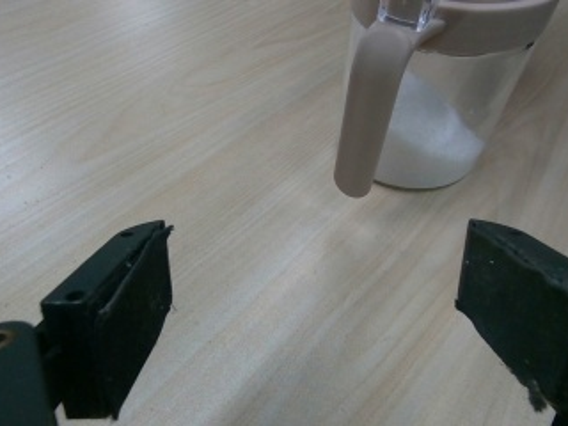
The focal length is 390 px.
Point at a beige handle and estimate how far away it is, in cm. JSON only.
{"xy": [389, 41], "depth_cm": 12.6}
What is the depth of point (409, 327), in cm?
15.5
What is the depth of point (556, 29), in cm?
32.7
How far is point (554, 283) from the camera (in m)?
0.066
